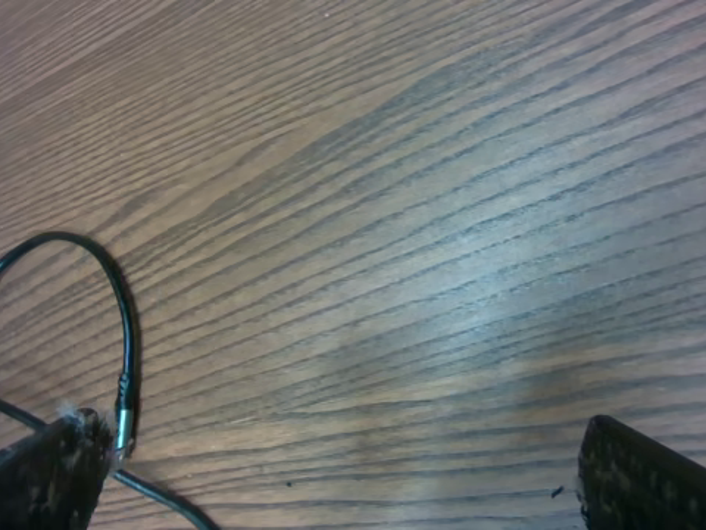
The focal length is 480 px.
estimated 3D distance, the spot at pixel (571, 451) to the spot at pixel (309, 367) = 102 millimeters
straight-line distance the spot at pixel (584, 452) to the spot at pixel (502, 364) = 79 millimeters
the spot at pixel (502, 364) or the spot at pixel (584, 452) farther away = the spot at pixel (502, 364)
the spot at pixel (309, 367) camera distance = 200 millimeters
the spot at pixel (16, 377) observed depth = 257 millimeters
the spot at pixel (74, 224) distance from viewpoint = 256 millimeters
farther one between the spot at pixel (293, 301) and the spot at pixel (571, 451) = the spot at pixel (293, 301)
